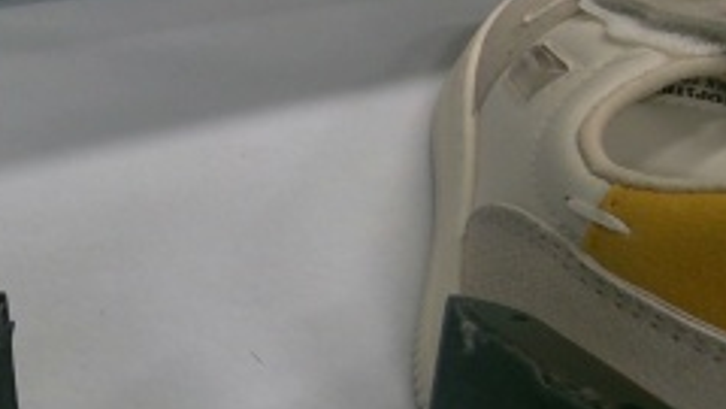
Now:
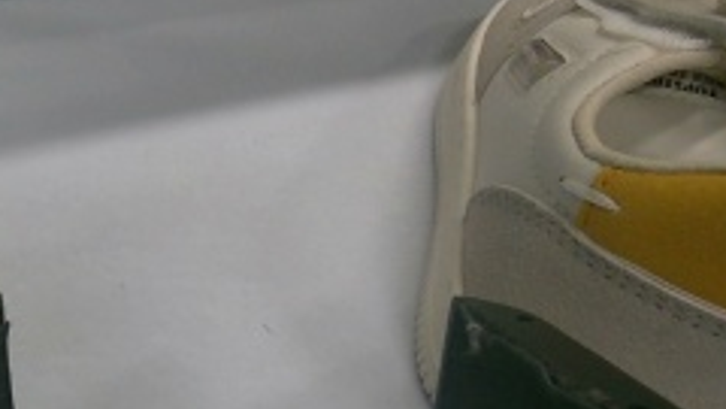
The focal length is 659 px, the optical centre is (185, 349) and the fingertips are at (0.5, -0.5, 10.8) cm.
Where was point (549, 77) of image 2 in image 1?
[551, 86]
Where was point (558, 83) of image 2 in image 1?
[561, 93]
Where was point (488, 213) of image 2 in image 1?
[489, 233]
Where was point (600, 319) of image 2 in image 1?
[611, 350]
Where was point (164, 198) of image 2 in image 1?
[149, 216]
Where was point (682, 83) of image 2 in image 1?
[694, 90]
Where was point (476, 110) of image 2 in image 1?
[475, 121]
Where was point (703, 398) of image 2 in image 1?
out of view
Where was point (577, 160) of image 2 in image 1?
[583, 178]
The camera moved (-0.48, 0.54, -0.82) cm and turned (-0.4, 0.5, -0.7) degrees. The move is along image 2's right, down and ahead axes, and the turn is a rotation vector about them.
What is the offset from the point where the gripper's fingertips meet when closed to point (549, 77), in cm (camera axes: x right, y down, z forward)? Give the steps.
Match in image 1: (551, 86)
Lens distortion: small
Corrected for the turn = (551, 86) rotated by (0.4, -0.5, 0.7) degrees = (548, 86)
Parallax in y = 86 − 77 = 9 px, too small to triangulate
Depth ≈ 13.5 cm
Right of the camera = (x − centre x) × depth / focal length = (549 − 185) × 13.5 / 659 = 7.5 cm
Down from the camera = (y − centre y) × depth / focal length = (77 − 349) × 13.5 / 659 = -5.6 cm
Offset = (right, down, depth) − fingertips = (7.5, -5.6, 13.5) − (0.5, -0.5, 10.8) = (7.0, -5.1, 2.7) cm
If I closed now, would that point be between the fingertips? no
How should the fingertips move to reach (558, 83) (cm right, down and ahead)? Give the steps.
Match in image 1: (561, 93)
Lens distortion: small
Corrected for the turn = (561, 93) rotated by (0.4, -0.5, 0.7) degrees = (558, 94)
Parallax in y = 94 − 83 = 11 px
Pixels from centre = 94 − 349 = -255 px
Depth = (focal length × move down − pixels from centre × move ahead) / parallax = (659 × 0.54 − (-255) × (-0.82)) / 11 = (355.86 − 209.1) / 11 = 146.76 / 11 = 13.3 cm
Right of the camera = (x − centre x) × depth / focal length = (558 − 185) × 13.3 / 659 = 7.5 cm
Down from the camera = (y − centre y) × depth / focal length = (83 − 349) × 13.3 / 659 = -5.4 cm
Offset = (right, down, depth) − fingertips = (7.5, -5.4, 13.3) − (0.5, -0.5, 10.8) = (7.0, -4.9, 2.5) cm
If I closed now, would that point be between the fingertips? no
